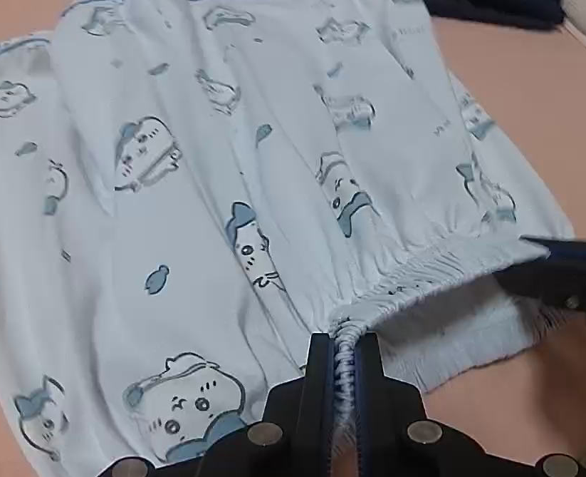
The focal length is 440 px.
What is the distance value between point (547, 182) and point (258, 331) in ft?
0.701

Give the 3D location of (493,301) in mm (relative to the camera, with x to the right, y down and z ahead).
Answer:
(85, 27, 172)

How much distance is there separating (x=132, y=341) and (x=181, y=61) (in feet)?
0.534

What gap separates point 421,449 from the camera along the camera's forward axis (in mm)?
69

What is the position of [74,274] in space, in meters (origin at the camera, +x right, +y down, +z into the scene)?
(-0.096, 0.016, 0.175)

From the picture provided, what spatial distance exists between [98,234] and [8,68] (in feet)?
0.527

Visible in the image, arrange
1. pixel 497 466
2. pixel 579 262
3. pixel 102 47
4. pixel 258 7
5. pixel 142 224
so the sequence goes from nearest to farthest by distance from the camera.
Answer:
pixel 497 466
pixel 579 262
pixel 142 224
pixel 102 47
pixel 258 7

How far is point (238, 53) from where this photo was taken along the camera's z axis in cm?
25.8

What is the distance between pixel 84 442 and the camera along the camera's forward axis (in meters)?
0.139

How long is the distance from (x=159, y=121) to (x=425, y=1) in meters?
0.271

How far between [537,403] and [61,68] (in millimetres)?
321

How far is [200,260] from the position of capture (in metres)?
0.177

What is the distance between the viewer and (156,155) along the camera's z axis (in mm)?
202

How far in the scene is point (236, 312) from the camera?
16.4cm

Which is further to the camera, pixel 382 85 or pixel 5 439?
pixel 382 85

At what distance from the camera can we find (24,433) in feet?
0.456

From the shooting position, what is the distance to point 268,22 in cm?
28.9

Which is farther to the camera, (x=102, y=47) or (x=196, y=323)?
(x=102, y=47)

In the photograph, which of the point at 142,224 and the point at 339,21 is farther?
the point at 339,21

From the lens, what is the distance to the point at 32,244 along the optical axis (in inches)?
7.06

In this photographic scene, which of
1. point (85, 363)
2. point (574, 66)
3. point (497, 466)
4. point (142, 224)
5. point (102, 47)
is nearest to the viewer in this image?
point (497, 466)

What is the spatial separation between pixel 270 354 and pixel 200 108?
0.137 m

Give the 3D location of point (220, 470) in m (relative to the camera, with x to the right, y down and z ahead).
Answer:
(-0.013, 0.039, 0.067)
